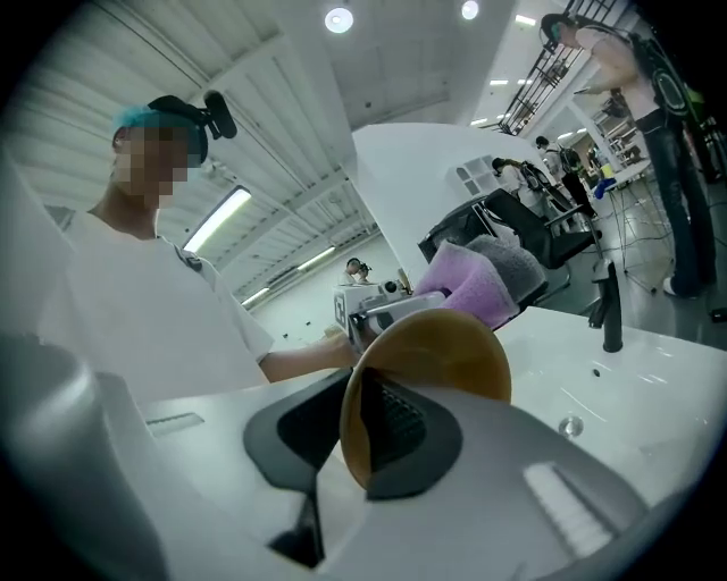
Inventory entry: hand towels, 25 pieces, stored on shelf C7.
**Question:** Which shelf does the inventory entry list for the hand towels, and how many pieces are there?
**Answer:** Shelf C7, 25 pieces.

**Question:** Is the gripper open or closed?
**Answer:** It is partly closed, with its jaws around the edge of a brown object.

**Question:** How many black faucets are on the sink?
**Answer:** Just one.

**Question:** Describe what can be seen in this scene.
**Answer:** A round brown bowl-like object is in the foreground by a white sink, with purple and grey towels behind it. A person in a white shirt with a blurred face and a head-mounted device stands on the left. Other people, a black chair and tables are visible in a bright, open room.

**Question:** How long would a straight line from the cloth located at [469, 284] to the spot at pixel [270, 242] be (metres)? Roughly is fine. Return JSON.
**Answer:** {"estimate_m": 3.8}

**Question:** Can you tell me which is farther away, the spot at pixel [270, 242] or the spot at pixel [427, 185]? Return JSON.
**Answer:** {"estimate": "spot at pixel [270, 242]"}

